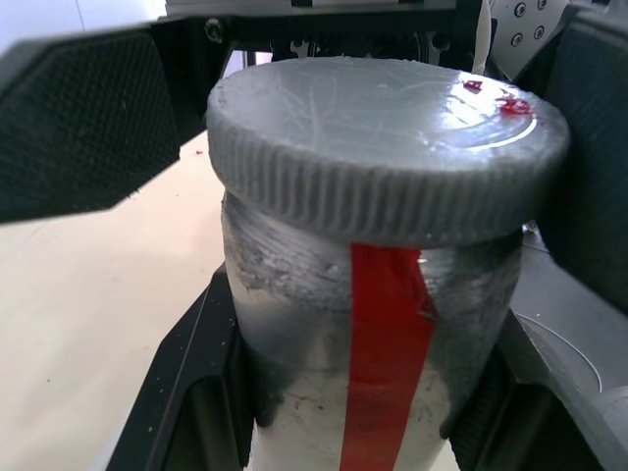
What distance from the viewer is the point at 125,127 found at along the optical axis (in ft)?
0.208

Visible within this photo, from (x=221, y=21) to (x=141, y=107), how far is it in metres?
0.034

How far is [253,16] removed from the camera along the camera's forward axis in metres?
0.087

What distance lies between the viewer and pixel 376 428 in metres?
0.061

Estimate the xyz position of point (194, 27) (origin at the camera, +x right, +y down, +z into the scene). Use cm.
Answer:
(-2.4, -4.3, 7.8)

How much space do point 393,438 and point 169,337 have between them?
0.040 m

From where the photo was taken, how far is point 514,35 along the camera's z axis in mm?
173

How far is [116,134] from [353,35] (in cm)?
5.7

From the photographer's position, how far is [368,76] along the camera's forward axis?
65 millimetres

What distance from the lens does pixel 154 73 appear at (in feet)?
0.222

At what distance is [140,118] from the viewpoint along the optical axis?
66 millimetres

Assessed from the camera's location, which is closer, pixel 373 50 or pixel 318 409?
pixel 318 409

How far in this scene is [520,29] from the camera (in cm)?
17.2

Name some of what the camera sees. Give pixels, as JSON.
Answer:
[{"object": "jar", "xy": [372, 335]}]

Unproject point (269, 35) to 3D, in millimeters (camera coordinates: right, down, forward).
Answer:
(-10, -46, 88)

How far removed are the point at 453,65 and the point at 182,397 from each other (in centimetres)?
9.0

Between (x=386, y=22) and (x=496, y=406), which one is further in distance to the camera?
(x=386, y=22)

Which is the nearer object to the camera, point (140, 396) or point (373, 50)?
point (140, 396)
